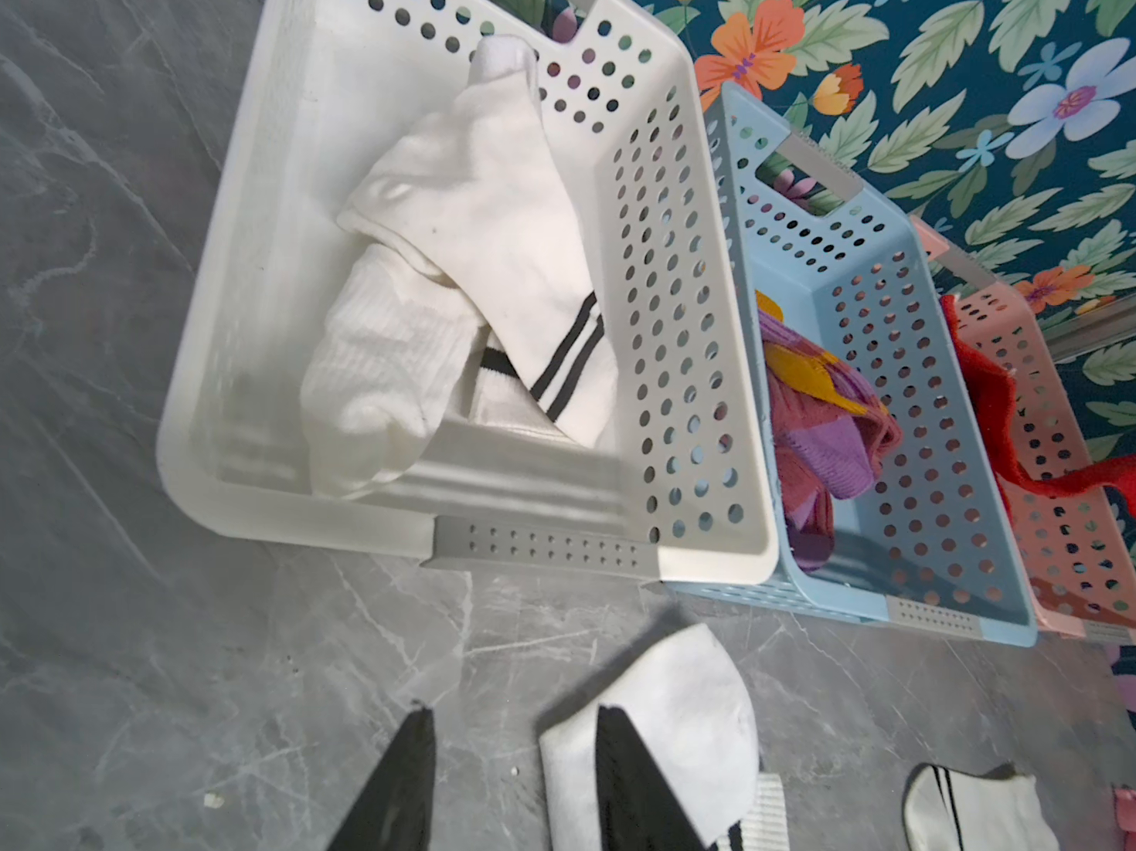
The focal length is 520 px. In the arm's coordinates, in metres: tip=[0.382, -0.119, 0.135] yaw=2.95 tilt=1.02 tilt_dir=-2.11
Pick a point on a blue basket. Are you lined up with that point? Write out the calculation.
Blue basket: pixel (923, 567)
Where the gripper would land if lowered vertically: (363, 723)
Offset right in the image ≈ 0.338 m
Offset up in the image ≈ 0.083 m
Image right, in the arm's axes = (cos(yaw), sin(yaw)) = (cos(2.95), sin(2.95)) = (-0.982, 0.190)
Image up, in the arm's axes = (-sin(yaw), cos(yaw)) = (-0.190, -0.982)
Move = offset right × image right + offset up × image up = 0.338 × (-0.982, 0.190) + 0.083 × (-0.190, -0.982) = (-0.348, -0.017) m
Target = tip + move = (0.382, -0.119) + (-0.348, -0.017) = (0.034, -0.136) m
Length of the move = √((-0.348)² + (-0.017)²) = 0.348 m
Lined up (within 0.02 m)? 0.348 ≥ 0.02, so no
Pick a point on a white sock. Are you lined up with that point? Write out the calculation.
White sock: pixel (403, 323)
Where the gripper would land if lowered vertically: (363, 723)
Offset right in the image ≈ -0.013 m, after correcting for the viewing angle (in raw pixels, the point is right of the landing spot)
Offset up in the image ≈ 0.138 m
Image right, in the arm's axes = (cos(yaw), sin(yaw)) = (cos(2.95), sin(2.95)) = (-0.982, 0.190)
Image up, in the arm's axes = (-sin(yaw), cos(yaw)) = (-0.190, -0.982)
Move = offset right × image right + offset up × image up = -0.013 × (-0.982, 0.190) + 0.138 × (-0.190, -0.982) = (-0.013, -0.138) m
Target = tip + move = (0.382, -0.119) + (-0.013, -0.138) = (0.369, -0.257) m
Length of the move = √((-0.013)² + (-0.138)²) = 0.139 m
Lined up (within 0.02 m)? 0.139 ≥ 0.02, so no
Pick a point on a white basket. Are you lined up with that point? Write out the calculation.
White basket: pixel (366, 43)
Where the gripper would land if lowered vertically: (363, 723)
Offset right in the image ≈ -0.049 m
Offset up in the image ≈ 0.313 m
Image right, in the arm's axes = (cos(yaw), sin(yaw)) = (cos(2.95), sin(2.95)) = (-0.982, 0.190)
Image up, in the arm's axes = (-sin(yaw), cos(yaw)) = (-0.190, -0.982)
Move = offset right × image right + offset up × image up = -0.049 × (-0.982, 0.190) + 0.313 × (-0.190, -0.982) = (-0.011, -0.317) m
Target = tip + move = (0.382, -0.119) + (-0.011, -0.317) = (0.371, -0.436) m
Length of the move = √((-0.011)² + (-0.317)²) = 0.317 m
Lined up (within 0.02 m)? 0.317 ≥ 0.02, so no
